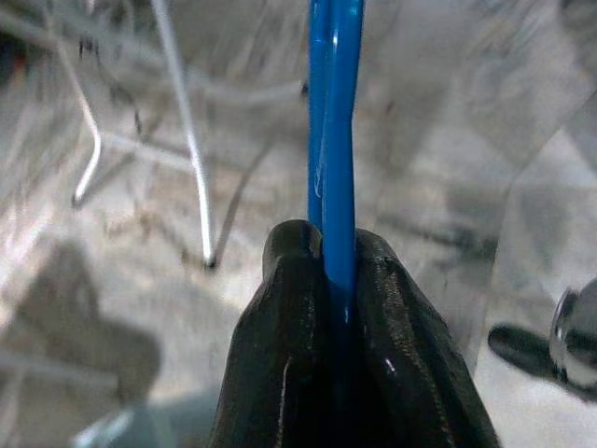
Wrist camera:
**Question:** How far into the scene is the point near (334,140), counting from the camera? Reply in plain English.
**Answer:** Close to 7.4cm.

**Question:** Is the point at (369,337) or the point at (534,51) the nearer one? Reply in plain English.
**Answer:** The point at (369,337) is in front.

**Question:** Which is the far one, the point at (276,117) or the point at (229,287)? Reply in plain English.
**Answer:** The point at (276,117) is farther.

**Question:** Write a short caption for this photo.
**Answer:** Two black gripper fingers hold a glossy blue object above a blurred, pale floor.

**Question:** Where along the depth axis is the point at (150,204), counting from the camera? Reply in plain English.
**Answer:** Somewhere near 104.1cm.

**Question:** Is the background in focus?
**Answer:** No, it's blurry

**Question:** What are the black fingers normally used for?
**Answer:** They are used for gripping and holding objects.

